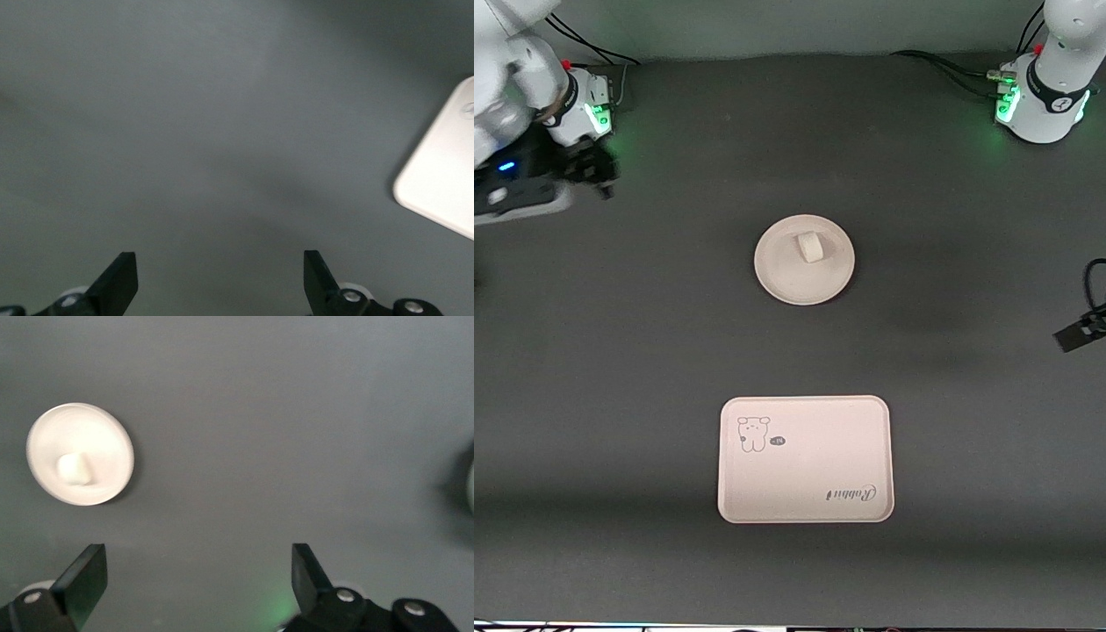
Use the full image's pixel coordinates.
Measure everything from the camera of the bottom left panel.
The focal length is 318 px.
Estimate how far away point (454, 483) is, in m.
0.598
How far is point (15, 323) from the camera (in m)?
0.559
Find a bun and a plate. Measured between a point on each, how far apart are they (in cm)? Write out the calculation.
Bun: pixel (73, 468), depth ≈ 58.3 cm
Plate: pixel (110, 442), depth ≈ 59.7 cm
Offset in the image plane ≈ 8.1 cm
Depth offset = 59.7 - 58.3 = 1.4 cm
Total distance = √(offset in the image plane² + depth offset²) = √(8.1² + 1.4²) = 8.2 cm
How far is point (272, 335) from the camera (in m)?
0.546
